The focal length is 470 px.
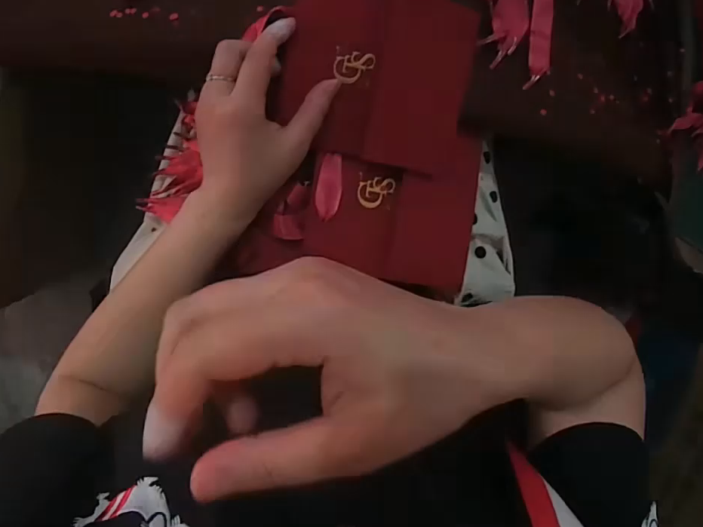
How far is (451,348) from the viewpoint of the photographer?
15.7 centimetres

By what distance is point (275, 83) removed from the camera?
1.091 ft

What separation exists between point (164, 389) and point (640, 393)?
0.32 meters

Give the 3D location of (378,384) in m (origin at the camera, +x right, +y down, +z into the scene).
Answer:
(0.009, 0.038, 0.143)

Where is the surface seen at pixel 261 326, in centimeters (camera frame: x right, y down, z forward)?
(-2.7, 1.9, 13.9)

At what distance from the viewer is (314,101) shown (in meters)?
0.32

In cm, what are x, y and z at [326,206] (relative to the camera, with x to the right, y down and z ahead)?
(-1.9, -4.4, 36.2)

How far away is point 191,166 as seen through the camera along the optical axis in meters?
0.40

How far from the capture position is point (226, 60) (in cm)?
29.8

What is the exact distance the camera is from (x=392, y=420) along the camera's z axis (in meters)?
0.14

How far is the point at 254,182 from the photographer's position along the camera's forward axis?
1.082 feet

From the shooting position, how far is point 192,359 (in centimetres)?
13.8

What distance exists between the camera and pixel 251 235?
36.4cm

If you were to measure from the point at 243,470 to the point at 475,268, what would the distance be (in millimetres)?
323
